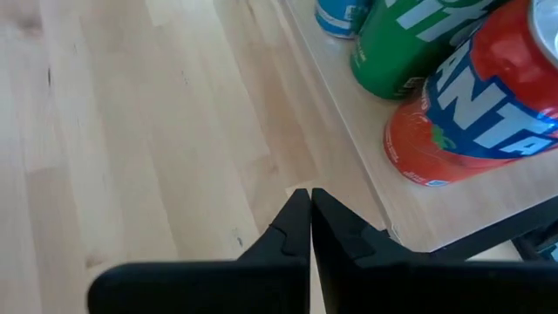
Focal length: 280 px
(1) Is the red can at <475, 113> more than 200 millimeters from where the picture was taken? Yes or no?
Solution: no
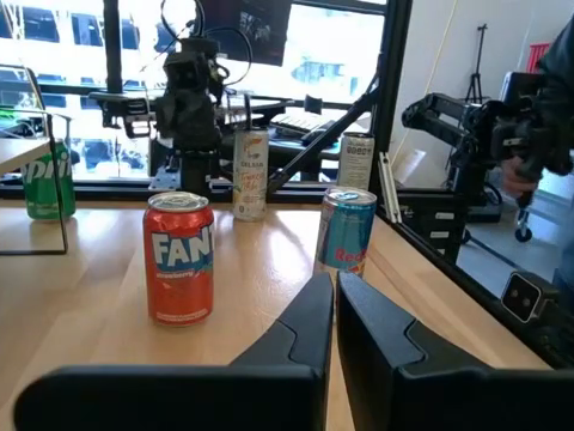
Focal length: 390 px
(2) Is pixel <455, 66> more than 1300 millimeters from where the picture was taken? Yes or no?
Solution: yes
